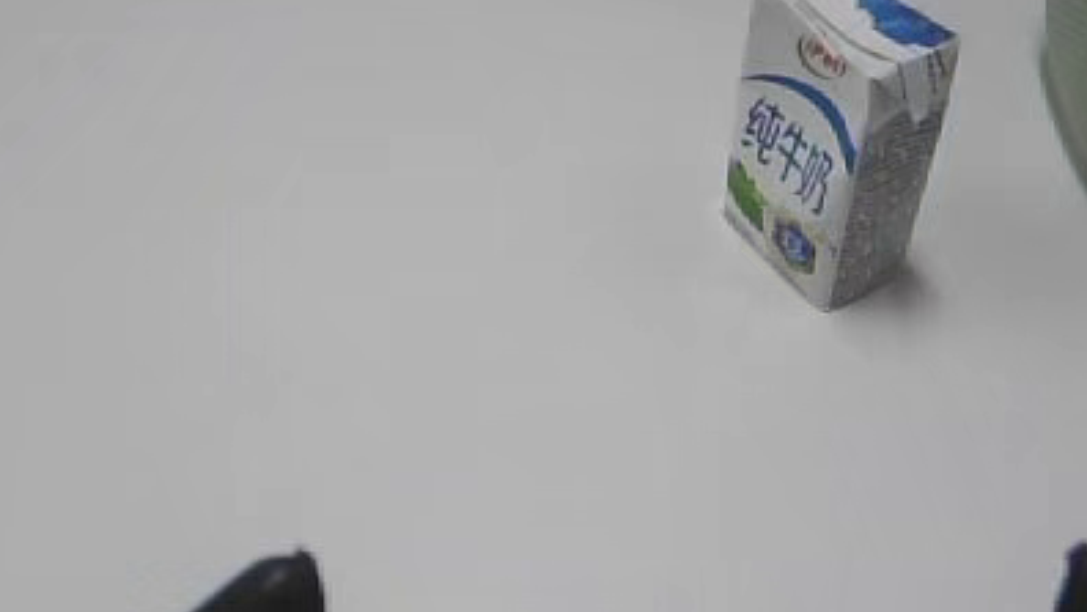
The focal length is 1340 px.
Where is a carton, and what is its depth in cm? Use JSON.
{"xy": [844, 138], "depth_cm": 43.5}
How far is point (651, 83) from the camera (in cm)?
58.2
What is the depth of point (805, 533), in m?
0.416
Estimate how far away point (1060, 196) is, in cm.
54.2
